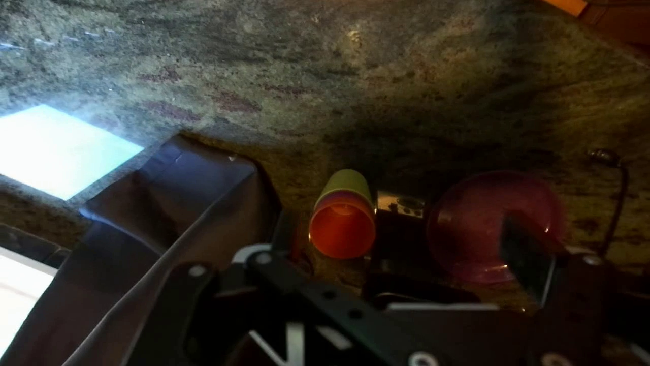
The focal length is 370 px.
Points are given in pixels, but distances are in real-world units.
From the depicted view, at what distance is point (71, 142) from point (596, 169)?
740 millimetres

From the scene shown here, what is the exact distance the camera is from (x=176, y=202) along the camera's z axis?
21.56 inches

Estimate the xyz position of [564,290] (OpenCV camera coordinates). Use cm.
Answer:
(6.0, 2.7, 9.4)

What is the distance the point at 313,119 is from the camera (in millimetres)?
503

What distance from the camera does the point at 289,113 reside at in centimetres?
50.3

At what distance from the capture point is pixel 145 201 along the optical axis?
21.54 inches

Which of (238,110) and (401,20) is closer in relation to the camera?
(401,20)

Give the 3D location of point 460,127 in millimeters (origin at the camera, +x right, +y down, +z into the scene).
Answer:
(173, -75, 486)

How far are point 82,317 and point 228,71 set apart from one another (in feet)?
1.302

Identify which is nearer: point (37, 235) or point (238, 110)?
point (238, 110)

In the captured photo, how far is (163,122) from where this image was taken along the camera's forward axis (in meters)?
0.527

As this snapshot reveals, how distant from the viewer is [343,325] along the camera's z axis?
81 millimetres

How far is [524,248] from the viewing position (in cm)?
13.9

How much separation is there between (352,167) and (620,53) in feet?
1.120

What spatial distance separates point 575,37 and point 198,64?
0.457 meters

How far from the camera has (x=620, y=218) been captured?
518mm

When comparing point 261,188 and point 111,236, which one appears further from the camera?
point 111,236

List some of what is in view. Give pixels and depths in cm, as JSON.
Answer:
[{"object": "pinkish-red dish", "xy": [474, 219], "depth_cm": 53.9}]
